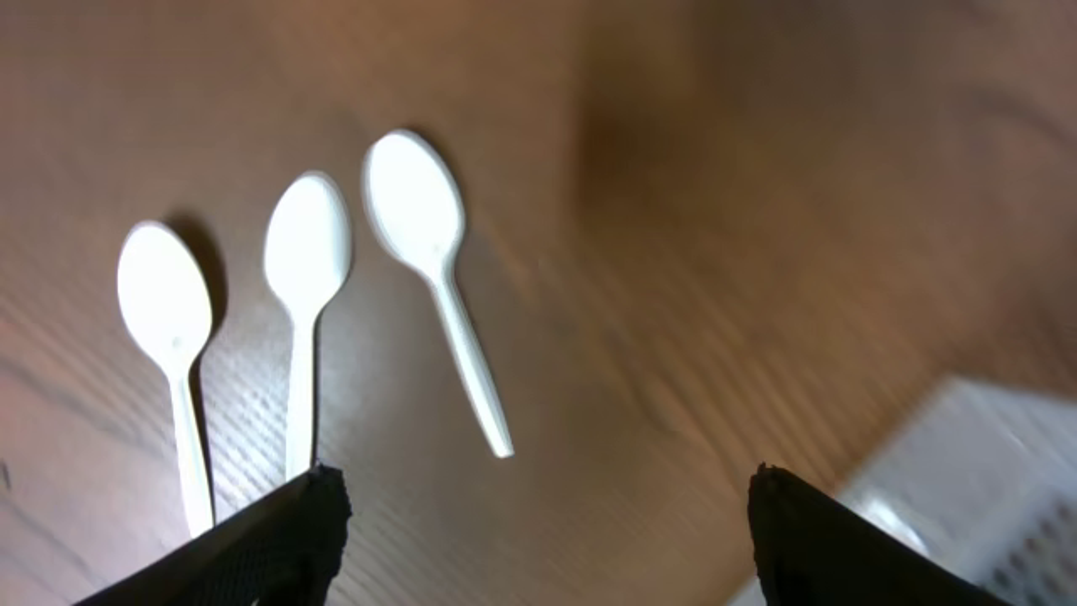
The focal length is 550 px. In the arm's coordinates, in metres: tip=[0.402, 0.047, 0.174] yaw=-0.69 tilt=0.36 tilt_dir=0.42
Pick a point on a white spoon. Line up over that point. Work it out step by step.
White spoon: at (308, 236)
Spot straight below the gripper: (480, 321)
Error right in the image ~ -0.080 m
Error up in the image ~ 0.042 m
Image right, in the arm's axes = (cos(yaw), sin(yaw)) = (cos(-0.69), sin(-0.69)) = (0.771, -0.637)
Image up, in the arm's axes = (-sin(yaw), cos(yaw)) = (0.637, 0.771)
Move = error right * image right + error up * image up = -0.080 * (0.771, -0.637) + 0.042 * (0.637, 0.771) = (-0.035, 0.083) m
New position = tip + move = (0.402, 0.047) + (-0.035, 0.083) = (0.367, 0.130) m
Length of the move = sqrt((-0.035)**2 + 0.083**2) = 0.090 m
Lined up to begin with (within 0.02 m)? 0.090 >= 0.02, so no
